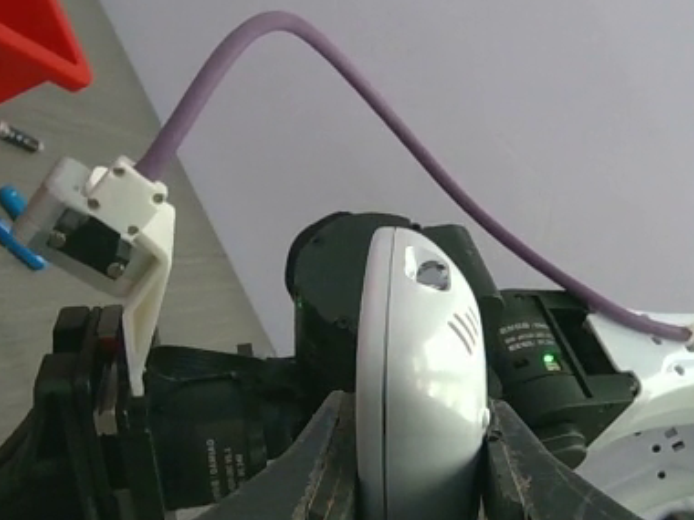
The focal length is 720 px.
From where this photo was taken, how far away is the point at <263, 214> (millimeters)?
853

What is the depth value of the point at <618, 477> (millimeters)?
441

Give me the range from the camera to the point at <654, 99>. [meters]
0.777

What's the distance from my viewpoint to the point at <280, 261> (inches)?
33.4

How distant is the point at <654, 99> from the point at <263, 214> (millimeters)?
460

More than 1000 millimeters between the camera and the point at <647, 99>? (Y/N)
N

